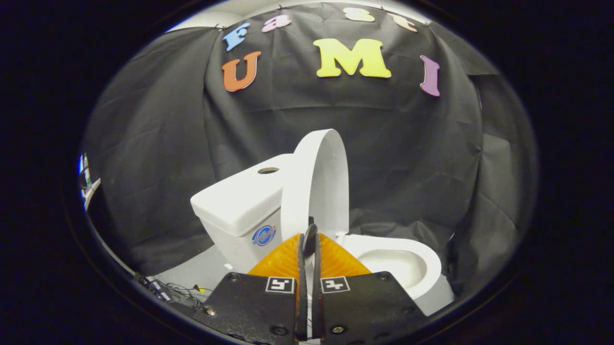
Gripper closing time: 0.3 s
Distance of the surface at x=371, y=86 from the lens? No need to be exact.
62 cm
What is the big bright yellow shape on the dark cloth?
It is a letter M.
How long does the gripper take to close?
0.3 s
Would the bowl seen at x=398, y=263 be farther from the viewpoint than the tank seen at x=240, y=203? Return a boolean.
True
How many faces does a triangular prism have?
Five
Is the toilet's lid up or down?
Raised up
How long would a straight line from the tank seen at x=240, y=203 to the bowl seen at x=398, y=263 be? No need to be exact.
57 cm
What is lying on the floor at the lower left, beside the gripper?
Some cables
